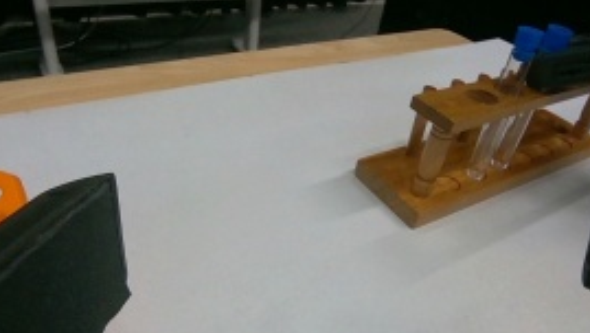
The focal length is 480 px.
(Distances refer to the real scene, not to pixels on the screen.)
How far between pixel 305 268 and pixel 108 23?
2.151 m

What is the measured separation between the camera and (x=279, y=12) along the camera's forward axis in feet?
8.268

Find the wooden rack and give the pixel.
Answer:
(457, 161)

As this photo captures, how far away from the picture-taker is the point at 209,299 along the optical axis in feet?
0.843

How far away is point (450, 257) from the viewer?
0.304 m

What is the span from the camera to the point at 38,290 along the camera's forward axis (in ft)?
0.214

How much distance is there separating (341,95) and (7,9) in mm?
1988

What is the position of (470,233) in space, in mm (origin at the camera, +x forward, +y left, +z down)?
(325, -122, 46)

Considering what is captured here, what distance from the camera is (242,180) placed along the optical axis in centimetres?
34.4

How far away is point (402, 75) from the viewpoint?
529 millimetres

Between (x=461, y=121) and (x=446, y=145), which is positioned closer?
(x=461, y=121)

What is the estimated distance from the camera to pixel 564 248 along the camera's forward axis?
0.324m

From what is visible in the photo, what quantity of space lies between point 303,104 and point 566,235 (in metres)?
0.244

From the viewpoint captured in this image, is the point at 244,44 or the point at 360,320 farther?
the point at 244,44

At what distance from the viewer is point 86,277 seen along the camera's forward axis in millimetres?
76

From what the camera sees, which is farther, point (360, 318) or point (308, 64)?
point (308, 64)

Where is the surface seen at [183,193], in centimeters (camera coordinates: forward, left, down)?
(32.5, 7.5, 1.9)

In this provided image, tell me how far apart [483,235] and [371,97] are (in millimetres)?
199
